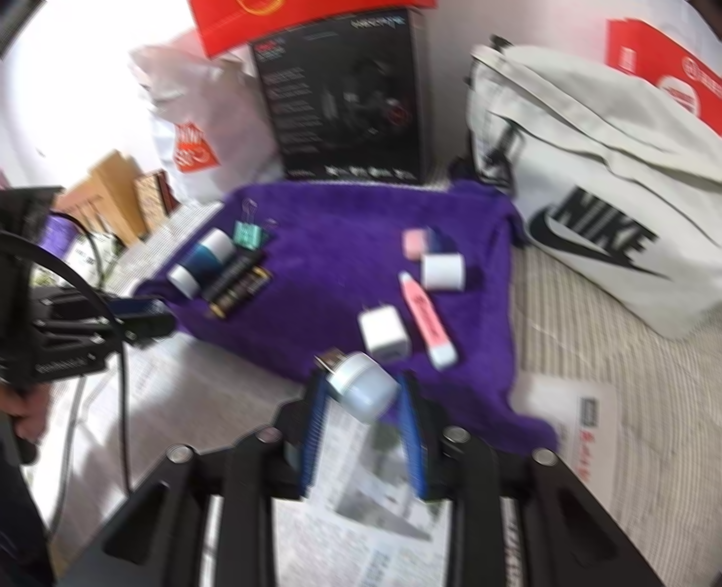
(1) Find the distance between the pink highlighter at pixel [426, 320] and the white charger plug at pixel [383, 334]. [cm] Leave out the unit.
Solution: 4
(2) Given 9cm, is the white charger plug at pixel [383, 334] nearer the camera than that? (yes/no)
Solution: no
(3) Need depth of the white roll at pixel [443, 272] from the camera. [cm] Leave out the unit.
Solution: 22
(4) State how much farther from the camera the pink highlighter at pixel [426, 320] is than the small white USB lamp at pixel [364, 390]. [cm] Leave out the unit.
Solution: 10
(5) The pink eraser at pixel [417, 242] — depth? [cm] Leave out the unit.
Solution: 25
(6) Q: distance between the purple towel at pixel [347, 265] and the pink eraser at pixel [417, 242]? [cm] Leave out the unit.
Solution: 7
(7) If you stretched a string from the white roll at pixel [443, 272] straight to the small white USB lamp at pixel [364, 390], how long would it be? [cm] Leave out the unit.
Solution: 14
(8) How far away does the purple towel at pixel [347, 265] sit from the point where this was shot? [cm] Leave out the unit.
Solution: 27
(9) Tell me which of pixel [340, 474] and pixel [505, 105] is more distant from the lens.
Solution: pixel [505, 105]
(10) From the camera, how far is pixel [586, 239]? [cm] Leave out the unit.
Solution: 19
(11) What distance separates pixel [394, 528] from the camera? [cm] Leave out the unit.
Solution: 13
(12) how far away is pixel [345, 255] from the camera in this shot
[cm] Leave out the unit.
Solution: 28
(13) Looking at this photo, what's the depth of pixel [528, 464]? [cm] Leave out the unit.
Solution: 6
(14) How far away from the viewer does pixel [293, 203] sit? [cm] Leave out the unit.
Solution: 34
